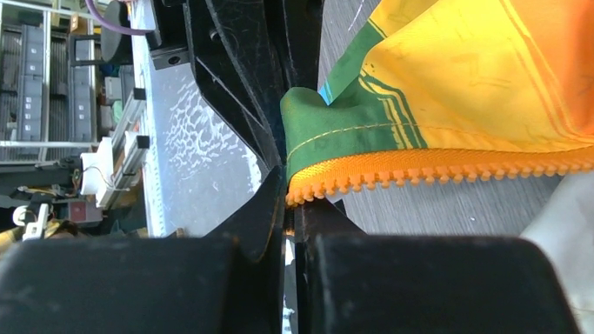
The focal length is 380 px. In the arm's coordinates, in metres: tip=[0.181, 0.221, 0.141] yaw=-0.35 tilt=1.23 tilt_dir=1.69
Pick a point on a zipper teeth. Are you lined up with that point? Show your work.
Zipper teeth: pixel (554, 166)
Spot straight below the gripper: (462, 174)
Error right in the picture: about 0.083 m
Error up in the picture: about 0.001 m
Picture right, in the arm's axes = (cos(yaw), sin(yaw)) = (cos(-0.35), sin(-0.35)) = (0.939, -0.343)
Picture up, in the arm's axes = (-sin(yaw), cos(yaw)) = (0.343, 0.939)
Move = error right * picture right + error up * picture up = 0.083 * (0.939, -0.343) + 0.001 * (0.343, 0.939) = (0.078, -0.028) m
New position = tip + move = (0.181, 0.221) + (0.078, -0.028) = (0.259, 0.193) m
Length of the move = sqrt(0.078^2 + (-0.028)^2) = 0.083 m
Lined up (within 0.02 m)? 0.083 >= 0.02, so no
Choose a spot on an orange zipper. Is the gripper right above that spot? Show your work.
Orange zipper: pixel (333, 177)
Spot straight below the gripper: (462, 174)
Error right in the picture: about 0.045 m, ignoring height (the point only appears left of the landing spot because of the viewpoint)
Error up in the picture: about -0.001 m
Picture right, in the arm's axes = (cos(yaw), sin(yaw)) = (cos(-0.35), sin(-0.35)) = (0.939, -0.343)
Picture up, in the arm's axes = (-sin(yaw), cos(yaw)) = (0.343, 0.939)
Move = error right * picture right + error up * picture up = 0.045 * (0.939, -0.343) + (-0.001) * (0.343, 0.939) = (0.042, -0.016) m
New position = tip + move = (0.181, 0.221) + (0.042, -0.016) = (0.223, 0.205) m
Length of the move = sqrt(0.042^2 + (-0.016)^2) = 0.045 m
Lined up (within 0.02 m)? 0.045 >= 0.02, so no
